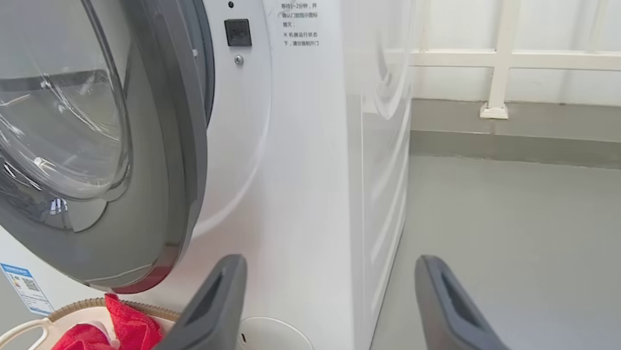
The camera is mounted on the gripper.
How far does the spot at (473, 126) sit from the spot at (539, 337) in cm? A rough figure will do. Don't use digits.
fifty-five centimetres

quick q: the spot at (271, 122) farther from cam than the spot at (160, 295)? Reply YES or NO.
NO

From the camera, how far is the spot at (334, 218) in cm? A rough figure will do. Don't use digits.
thirty-nine centimetres

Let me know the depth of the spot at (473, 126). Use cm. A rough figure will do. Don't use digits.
one hundred centimetres

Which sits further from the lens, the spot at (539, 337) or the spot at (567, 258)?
the spot at (567, 258)

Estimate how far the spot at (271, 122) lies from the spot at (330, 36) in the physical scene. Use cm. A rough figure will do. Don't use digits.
nine centimetres

